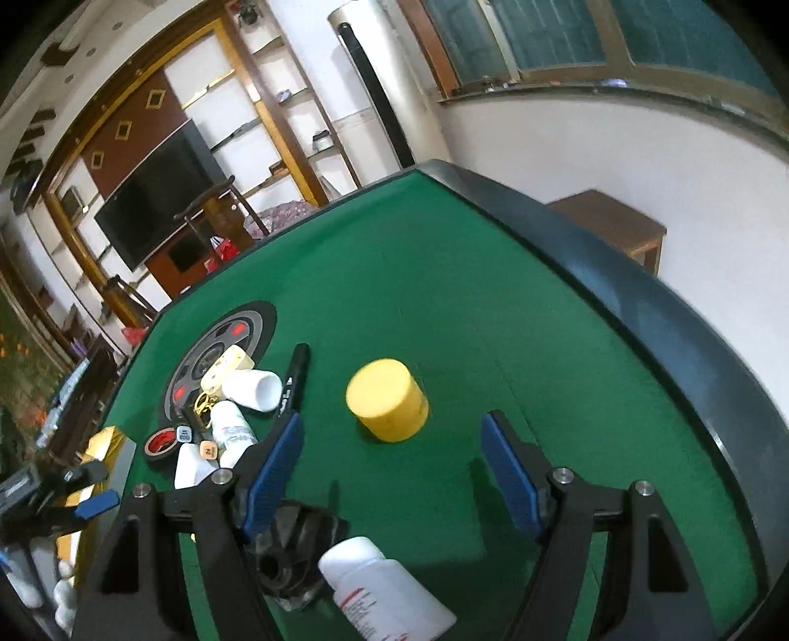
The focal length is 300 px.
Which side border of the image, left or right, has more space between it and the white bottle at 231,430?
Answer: Right
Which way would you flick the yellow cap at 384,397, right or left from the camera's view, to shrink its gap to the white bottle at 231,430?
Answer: Left
